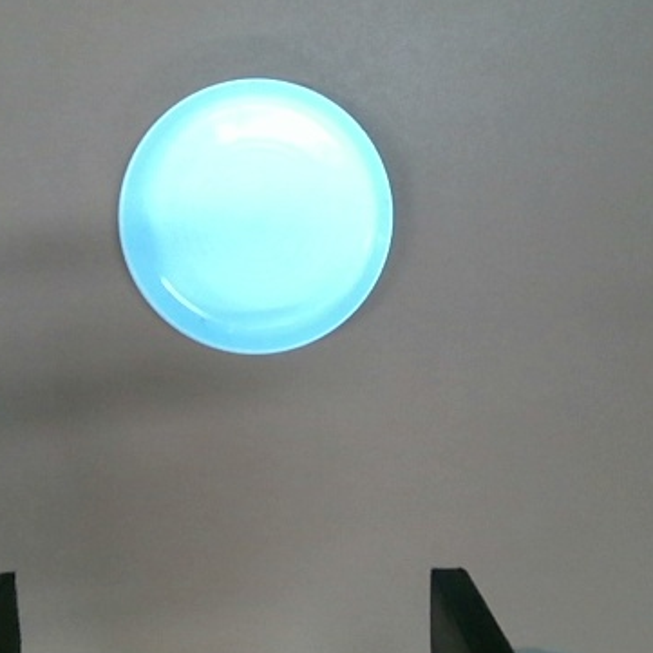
How far into the scene is the plate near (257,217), counting from the camera?
A: 307 millimeters
B: 488 millimeters
B
For alignment with the plate, how much vertical motion in the tool frame does the gripper need?
A: 98 millimeters up
B: 98 millimeters down
A
lateral delta fingertips to the plate
5 millimeters to the right.
